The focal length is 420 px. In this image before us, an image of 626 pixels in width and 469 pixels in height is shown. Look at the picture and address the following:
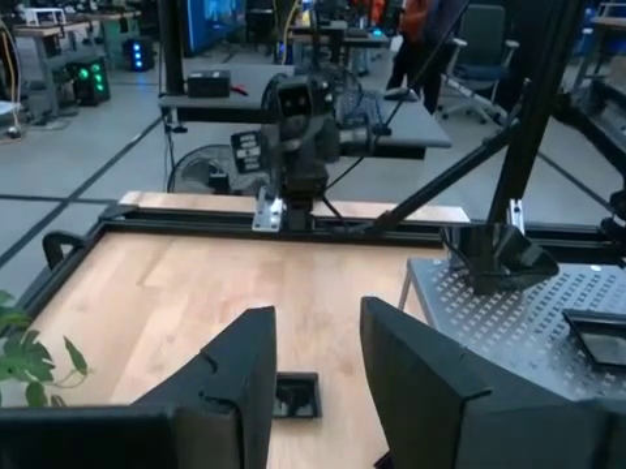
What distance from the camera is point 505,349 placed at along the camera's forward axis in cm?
35.9

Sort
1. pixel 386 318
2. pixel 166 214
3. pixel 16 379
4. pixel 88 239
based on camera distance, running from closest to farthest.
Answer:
pixel 386 318 < pixel 16 379 < pixel 88 239 < pixel 166 214

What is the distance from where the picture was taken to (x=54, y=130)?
4.006 metres

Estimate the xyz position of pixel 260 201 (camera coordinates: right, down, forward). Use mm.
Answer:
(-110, -68, 860)

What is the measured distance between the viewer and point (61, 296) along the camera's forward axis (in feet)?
2.040

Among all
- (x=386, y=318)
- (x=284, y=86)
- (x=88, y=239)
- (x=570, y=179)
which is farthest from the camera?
(x=570, y=179)

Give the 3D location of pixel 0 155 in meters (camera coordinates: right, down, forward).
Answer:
(-2.684, -0.680, 3.377)

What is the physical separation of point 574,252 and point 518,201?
140 mm

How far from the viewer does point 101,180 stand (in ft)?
9.948

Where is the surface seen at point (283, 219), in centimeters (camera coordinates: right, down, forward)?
(-5.8, -2.8, 80.9)

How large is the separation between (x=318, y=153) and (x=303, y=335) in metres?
0.250

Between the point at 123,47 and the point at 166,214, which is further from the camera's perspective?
the point at 123,47

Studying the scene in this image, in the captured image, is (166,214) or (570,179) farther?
(570,179)

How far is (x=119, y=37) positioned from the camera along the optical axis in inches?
218.41

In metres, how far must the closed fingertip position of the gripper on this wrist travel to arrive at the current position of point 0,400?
0.409

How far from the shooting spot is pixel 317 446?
1.433ft

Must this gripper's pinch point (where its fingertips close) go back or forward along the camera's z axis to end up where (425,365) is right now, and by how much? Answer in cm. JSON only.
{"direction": "back", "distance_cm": 3.9}

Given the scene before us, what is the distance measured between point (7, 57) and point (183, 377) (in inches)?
209.50

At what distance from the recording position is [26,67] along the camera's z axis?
165.04 inches

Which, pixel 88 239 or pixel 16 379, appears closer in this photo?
pixel 16 379

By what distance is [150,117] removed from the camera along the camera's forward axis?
446.5cm

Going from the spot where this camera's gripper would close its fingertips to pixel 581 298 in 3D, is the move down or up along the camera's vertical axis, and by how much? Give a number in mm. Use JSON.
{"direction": "down", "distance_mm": 44}

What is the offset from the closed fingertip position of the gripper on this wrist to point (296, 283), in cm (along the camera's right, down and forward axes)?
(-2.8, 6.0, 58.0)

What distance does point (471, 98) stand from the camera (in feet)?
15.585

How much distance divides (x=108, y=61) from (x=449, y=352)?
667.2 centimetres

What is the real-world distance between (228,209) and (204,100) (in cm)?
43.3

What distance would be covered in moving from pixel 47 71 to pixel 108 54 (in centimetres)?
148.6
